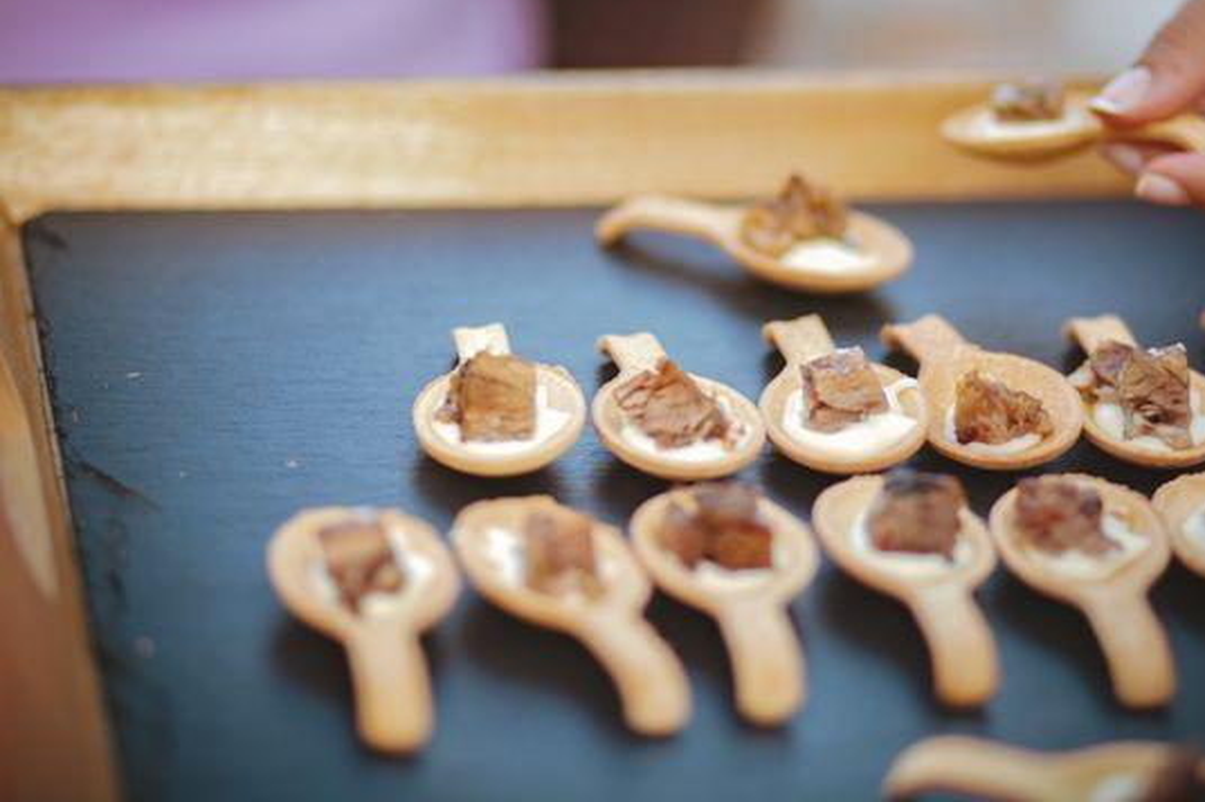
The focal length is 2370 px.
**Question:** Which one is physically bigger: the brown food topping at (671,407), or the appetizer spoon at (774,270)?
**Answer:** appetizer spoon

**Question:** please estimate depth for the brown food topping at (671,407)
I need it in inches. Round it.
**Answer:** 21

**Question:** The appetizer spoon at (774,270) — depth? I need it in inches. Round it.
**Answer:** 24

